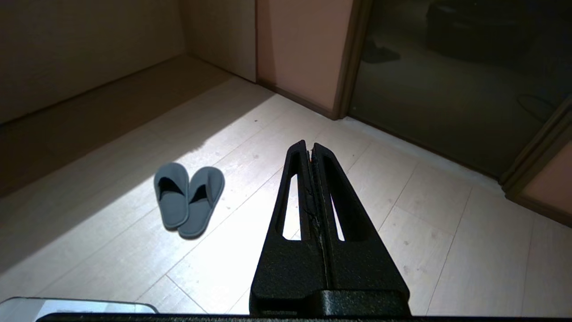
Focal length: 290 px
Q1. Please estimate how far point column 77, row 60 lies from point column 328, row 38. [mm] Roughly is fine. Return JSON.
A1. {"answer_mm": 1061}

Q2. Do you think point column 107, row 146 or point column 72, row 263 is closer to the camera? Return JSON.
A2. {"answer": "point column 72, row 263"}

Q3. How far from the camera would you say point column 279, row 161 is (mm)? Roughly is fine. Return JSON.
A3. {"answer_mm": 1095}

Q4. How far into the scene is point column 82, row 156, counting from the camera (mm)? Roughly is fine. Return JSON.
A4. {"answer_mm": 1039}

